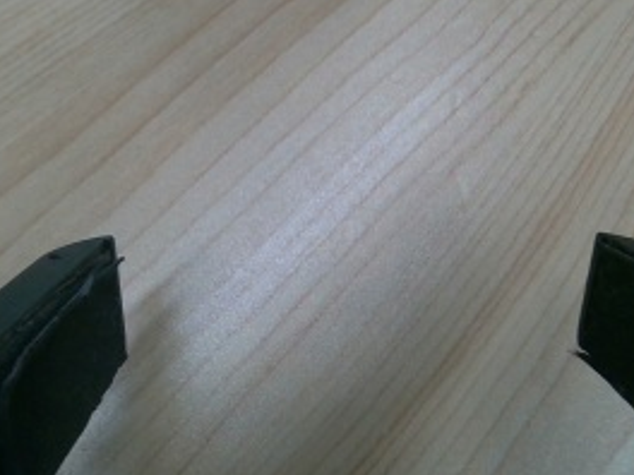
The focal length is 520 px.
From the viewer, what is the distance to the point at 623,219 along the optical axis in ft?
0.43

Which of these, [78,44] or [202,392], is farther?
[78,44]

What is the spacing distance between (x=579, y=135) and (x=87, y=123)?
12.6 centimetres

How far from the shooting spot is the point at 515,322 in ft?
0.40

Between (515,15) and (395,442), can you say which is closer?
(395,442)

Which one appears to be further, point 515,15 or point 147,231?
point 515,15

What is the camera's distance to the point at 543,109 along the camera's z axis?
14.0 centimetres

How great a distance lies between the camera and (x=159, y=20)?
13.6cm

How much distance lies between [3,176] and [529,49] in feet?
0.46

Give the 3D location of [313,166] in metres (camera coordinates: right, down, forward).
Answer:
(-0.001, -0.017, 0.128)

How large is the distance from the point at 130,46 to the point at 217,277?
6.7 cm

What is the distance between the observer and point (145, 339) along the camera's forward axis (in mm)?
112

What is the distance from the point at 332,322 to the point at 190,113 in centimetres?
6.2

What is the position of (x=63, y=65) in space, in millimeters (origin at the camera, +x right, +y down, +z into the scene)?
(-65, -44, 130)

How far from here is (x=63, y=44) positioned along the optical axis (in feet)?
0.43

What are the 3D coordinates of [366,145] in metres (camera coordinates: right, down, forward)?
(0.012, -0.023, 0.131)

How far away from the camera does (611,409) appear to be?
11.8 cm

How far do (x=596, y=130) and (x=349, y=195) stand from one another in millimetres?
69

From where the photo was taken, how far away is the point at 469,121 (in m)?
0.14

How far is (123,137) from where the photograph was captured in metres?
0.13
